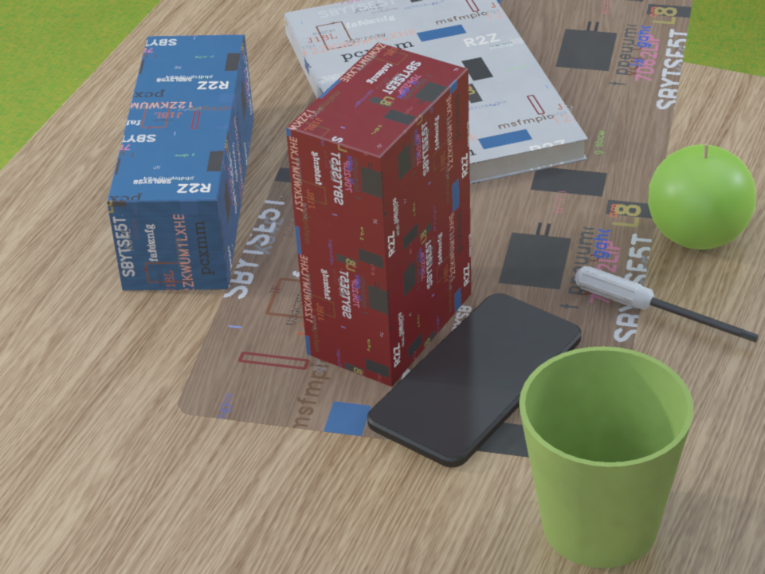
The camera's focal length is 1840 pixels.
Of the two, the surface at [11, 56] and the cup at [604, 426], the one nearest the camera is the cup at [604, 426].
The z-distance from the camera to the screwdriver at [645, 299] is 1.16 m.
From the viewpoint of this photo, the phone at [471, 379] is 1.11 m away.
The camera depth at the box at [382, 210] is 1.03 m.
Measured in 3D, the distance from the cup at [604, 426] to the screwdriver at [645, 299] is 0.15 m.
The photo places the surface at [166, 143] at a depth of 1.20 m.
The surface at [478, 145] lies at roughly 1.28 m from the camera.
